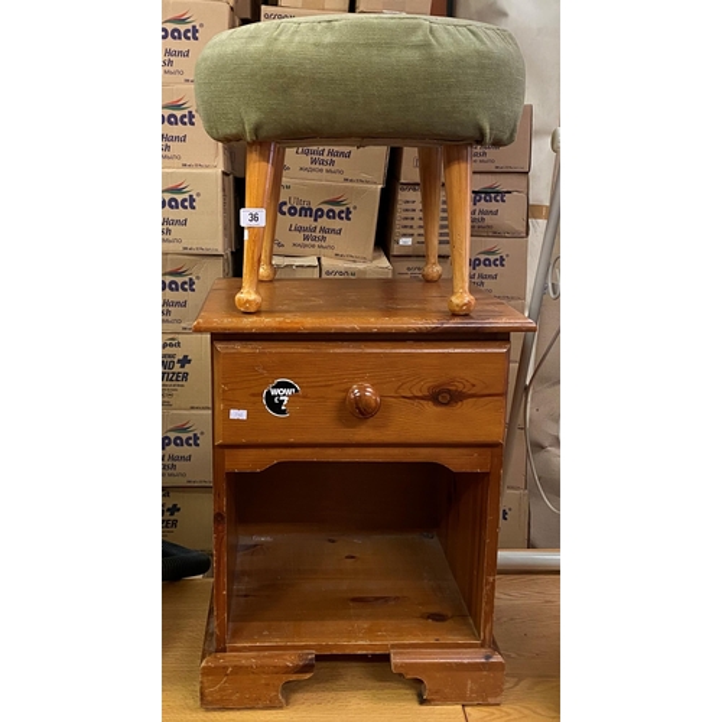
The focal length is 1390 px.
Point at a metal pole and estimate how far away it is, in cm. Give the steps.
Location: (533, 316)
Edge pixels: (501, 487), (556, 129)
Apparent size = sqrt((556 - 501)^2 + (487 - 129)^2) = 362 px
True size ≈ 60.4 cm
Distance = focal length * true size / apparent size = 1390 * 60.4 / 362 = 231.9 cm
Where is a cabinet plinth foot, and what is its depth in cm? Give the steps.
Location: (251, 677)
Edge pixels: (201, 688), (314, 666)
Apparent size = sqrt((314 - 201)^2 + (688 - 666)^2) = 115 px
True size ≈ 16.8 cm
Distance = focal length * true size / apparent size = 1390 * 16.8 / 115 = 203.1 cm
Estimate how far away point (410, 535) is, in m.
2.412
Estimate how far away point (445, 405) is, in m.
1.968
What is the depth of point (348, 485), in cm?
240.8
